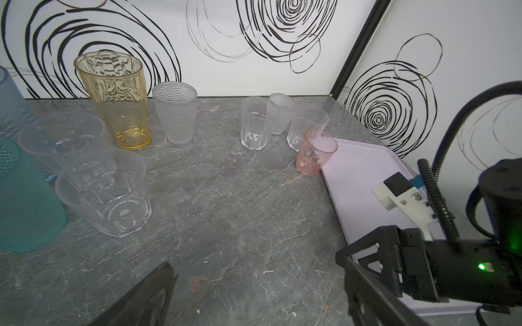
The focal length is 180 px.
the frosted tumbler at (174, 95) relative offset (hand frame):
6.4 inches left; 1.7 inches up; 12.6 inches forward.
